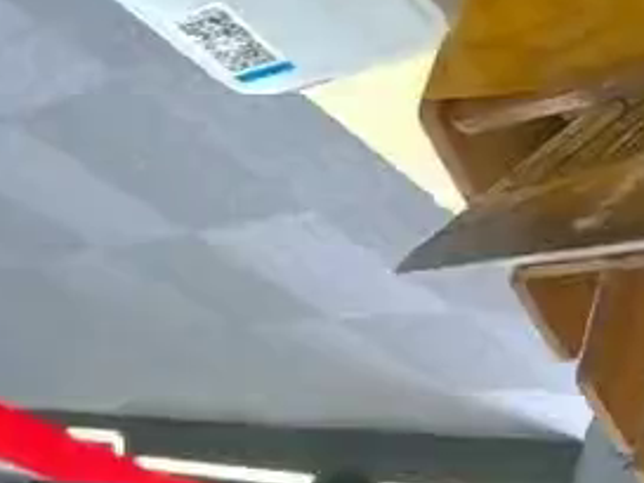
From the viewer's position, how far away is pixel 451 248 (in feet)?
0.403

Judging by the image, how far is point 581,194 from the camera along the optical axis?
11.8 centimetres

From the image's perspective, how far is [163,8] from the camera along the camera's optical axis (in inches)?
9.92

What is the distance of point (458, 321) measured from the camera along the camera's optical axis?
2688 millimetres

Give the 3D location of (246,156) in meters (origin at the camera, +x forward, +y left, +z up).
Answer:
(2.247, 0.150, 0.176)

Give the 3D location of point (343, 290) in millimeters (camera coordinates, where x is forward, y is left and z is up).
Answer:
(2754, -65, -135)

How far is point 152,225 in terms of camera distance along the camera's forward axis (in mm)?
2794

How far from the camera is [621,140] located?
0.131 metres

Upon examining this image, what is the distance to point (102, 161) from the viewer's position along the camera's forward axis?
99.47 inches

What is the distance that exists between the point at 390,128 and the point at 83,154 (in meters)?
2.278

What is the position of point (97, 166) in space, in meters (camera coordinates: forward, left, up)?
(2.553, 0.514, 0.172)

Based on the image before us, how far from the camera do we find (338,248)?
252.5 cm

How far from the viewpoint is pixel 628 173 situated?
0.116m
